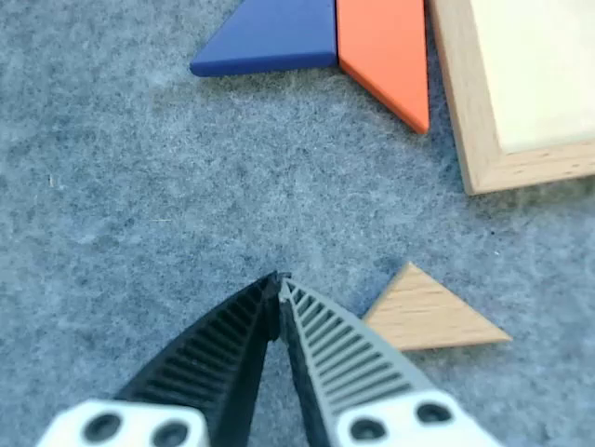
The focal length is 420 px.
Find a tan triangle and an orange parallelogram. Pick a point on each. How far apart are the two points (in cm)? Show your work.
Tan triangle: at (416, 314), depth ≈ 11.6 cm
Orange parallelogram: at (381, 33), depth ≈ 12.0 cm
Difference across the image ≈ 8.0 cm
Depth difference = 12.0 - 11.6 = 0.4 cm
Total distance = √(difference across the image² + depth difference²) = √(8.0² + 0.4²) = 8.0 cm
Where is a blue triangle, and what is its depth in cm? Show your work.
Location: (270, 34)
Edge pixels: (210, 39), (335, 29)
Apparent span = √((335 - 210)² + (39 - 29)²) = 125 px
Physical span ≈ 3.8 cm
Distance = focal length · physical span / apparent span = 420 · 3.8 / 125 = 12.8 cm
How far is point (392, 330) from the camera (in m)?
0.116
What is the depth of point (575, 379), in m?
0.116
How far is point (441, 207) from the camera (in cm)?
12.3
